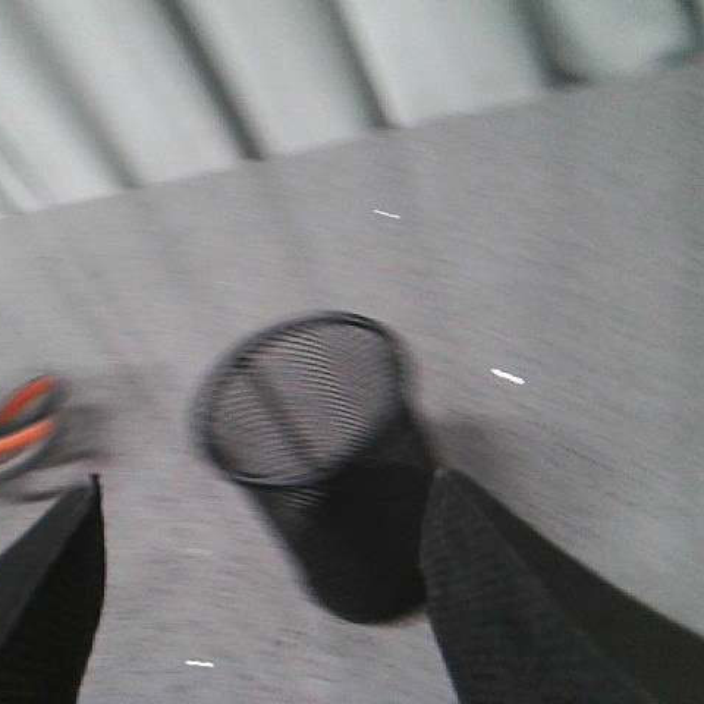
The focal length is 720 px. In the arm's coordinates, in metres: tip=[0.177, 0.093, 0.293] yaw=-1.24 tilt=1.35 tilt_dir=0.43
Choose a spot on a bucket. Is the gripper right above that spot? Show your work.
Bucket: at (311, 440)
Going straight down, the gripper lands: below the picture
Offset right in the picture: about -0.035 m
Offset up in the picture: about 0.172 m
Picture right, in the arm's axes = (cos(yaw), sin(yaw)) = (cos(-1.24), sin(-1.24)) = (0.325, -0.946)
Picture up, in the arm's axes = (-sin(yaw), cos(yaw)) = (0.946, 0.325)
Move = offset right * picture right + offset up * picture up = -0.035 * (0.325, -0.946) + 0.172 * (0.946, 0.325) = (0.151, 0.089) m
New position = tip + move = (0.177, 0.093) + (0.151, 0.089) = (0.328, 0.182) m
Length of the move = sqrt(0.151^2 + 0.089^2) = 0.175 m
Lined up (within 0.02 m)? 0.175 >= 0.02, so no
